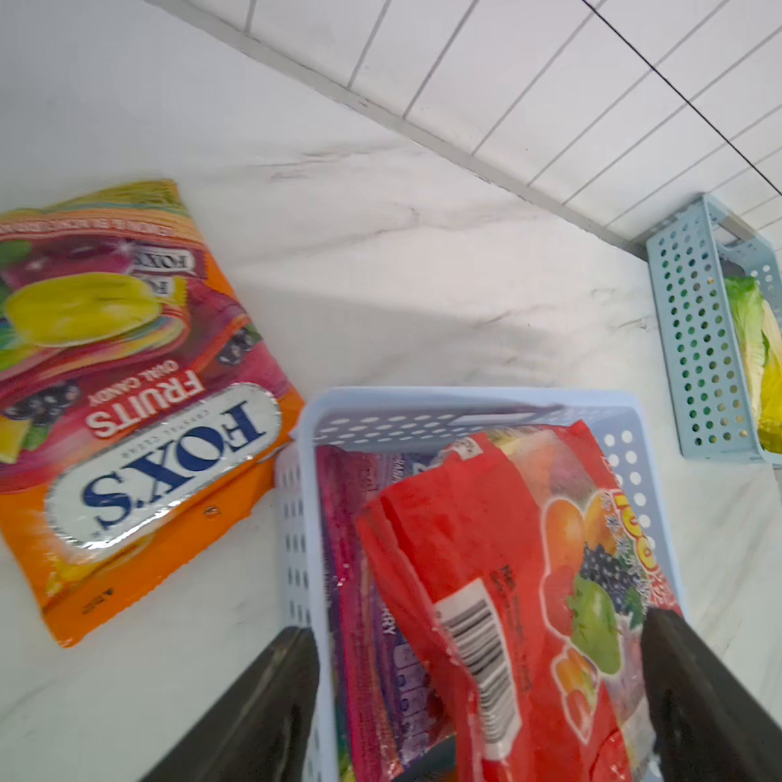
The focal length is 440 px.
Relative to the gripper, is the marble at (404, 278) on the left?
Yes

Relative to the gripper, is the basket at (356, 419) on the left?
Yes

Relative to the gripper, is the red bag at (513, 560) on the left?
No

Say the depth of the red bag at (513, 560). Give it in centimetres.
Approx. 17.6 centimeters

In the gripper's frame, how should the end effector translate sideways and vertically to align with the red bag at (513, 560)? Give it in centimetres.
Right: 2.5 centimeters, down: 4.8 centimeters

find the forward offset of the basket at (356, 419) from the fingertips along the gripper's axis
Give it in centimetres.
Approx. 11.3 centimeters

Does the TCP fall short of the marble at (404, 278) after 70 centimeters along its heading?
No

